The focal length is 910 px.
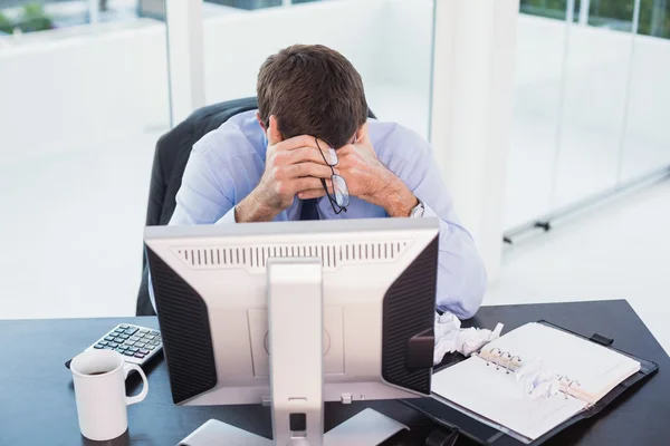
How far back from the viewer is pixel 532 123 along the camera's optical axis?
3.92 meters

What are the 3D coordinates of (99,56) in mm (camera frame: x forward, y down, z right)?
(2963, -546, -768)

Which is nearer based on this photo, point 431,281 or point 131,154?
point 431,281

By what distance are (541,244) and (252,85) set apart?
5.56 feet

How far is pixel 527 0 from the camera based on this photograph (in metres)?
3.59

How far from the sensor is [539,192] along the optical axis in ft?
13.5

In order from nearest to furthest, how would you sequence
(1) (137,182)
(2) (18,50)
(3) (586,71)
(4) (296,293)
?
(4) (296,293), (2) (18,50), (1) (137,182), (3) (586,71)

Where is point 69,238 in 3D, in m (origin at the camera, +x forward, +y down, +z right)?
(3.48, 0.06, -1.02)

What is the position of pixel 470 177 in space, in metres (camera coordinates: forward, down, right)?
(3.50, -0.17, 0.52)

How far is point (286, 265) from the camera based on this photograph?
1.26 m

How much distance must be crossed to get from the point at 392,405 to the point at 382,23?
2.18 metres

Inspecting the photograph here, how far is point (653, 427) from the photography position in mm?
1433

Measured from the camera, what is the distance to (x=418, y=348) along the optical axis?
136 centimetres

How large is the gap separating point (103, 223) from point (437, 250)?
2386 millimetres

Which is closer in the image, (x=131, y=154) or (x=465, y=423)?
(x=465, y=423)

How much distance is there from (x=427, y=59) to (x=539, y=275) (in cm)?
101

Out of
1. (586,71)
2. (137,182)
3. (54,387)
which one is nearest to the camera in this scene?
(54,387)

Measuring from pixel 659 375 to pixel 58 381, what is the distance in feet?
3.45

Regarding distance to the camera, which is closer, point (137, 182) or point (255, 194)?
point (255, 194)

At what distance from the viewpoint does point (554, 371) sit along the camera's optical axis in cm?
155

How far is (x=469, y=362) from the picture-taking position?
1.59 metres

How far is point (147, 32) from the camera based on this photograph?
2.89 m

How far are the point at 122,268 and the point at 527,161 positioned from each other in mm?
1801
